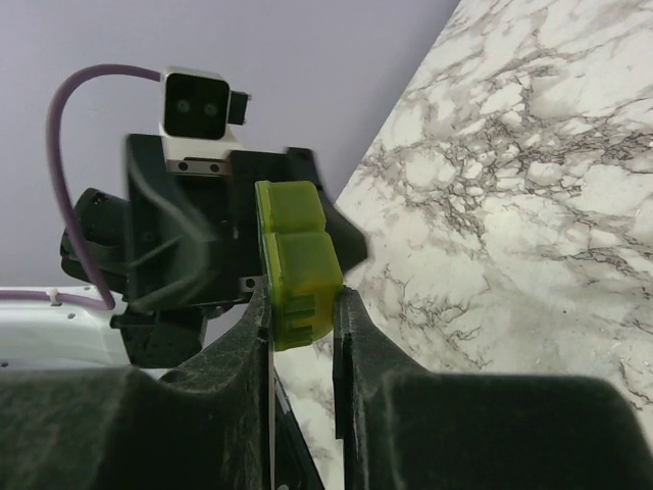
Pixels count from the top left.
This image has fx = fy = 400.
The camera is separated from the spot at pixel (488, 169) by 421 mm.
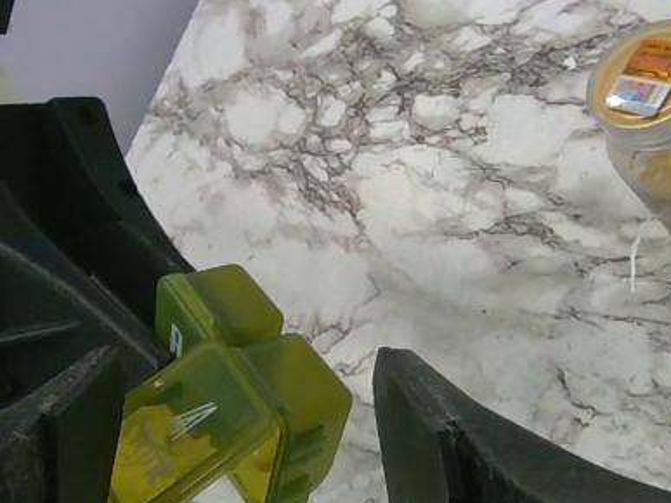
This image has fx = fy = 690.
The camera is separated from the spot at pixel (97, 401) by 121 mm.
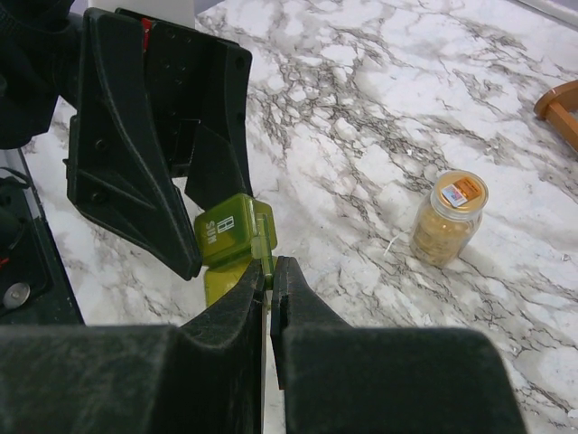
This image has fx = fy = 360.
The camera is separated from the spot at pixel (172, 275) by 378 mm.
